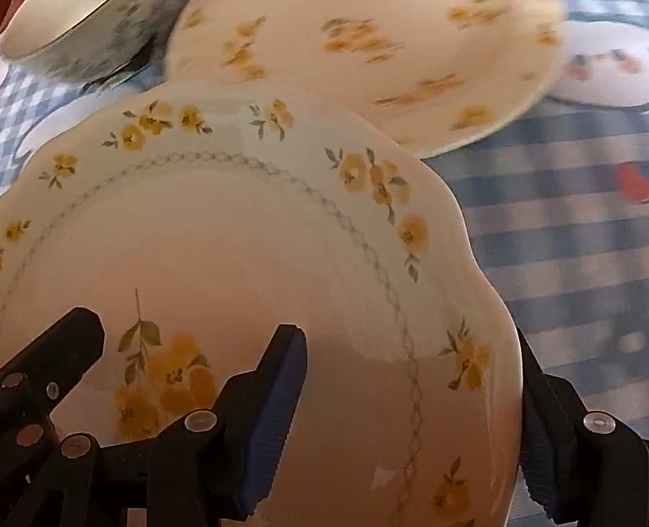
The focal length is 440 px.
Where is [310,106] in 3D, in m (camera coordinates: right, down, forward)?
(-0.005, -0.049, 0.130)

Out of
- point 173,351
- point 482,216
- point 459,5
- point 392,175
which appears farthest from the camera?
point 459,5

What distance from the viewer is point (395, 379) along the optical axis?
11.4 centimetres

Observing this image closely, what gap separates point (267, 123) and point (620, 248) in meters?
0.152

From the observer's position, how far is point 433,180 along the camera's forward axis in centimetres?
11.0

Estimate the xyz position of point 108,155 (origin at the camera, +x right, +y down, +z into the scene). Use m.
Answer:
(-0.087, -0.040, 0.155)

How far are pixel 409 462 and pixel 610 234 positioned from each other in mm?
132

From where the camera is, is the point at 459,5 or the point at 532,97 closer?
the point at 532,97

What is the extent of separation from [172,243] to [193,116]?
46 mm

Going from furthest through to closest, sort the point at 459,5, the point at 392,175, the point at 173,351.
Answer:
the point at 459,5 → the point at 173,351 → the point at 392,175

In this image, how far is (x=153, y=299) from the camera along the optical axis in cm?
14.7

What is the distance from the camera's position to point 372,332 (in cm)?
12.1

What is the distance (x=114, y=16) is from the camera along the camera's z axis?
0.188 metres

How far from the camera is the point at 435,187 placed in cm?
10.9

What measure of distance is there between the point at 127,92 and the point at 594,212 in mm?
276

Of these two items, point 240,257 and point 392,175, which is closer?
point 392,175

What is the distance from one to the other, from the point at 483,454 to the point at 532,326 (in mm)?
87

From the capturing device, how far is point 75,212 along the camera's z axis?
0.159 metres

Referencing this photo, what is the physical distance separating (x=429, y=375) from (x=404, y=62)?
16.0 centimetres

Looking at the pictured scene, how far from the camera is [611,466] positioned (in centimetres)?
5.7

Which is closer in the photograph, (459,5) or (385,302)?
(385,302)

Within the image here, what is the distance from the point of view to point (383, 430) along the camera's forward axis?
11.2cm

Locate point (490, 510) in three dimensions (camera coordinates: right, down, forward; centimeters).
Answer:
(3.2, 5.3, 7.7)
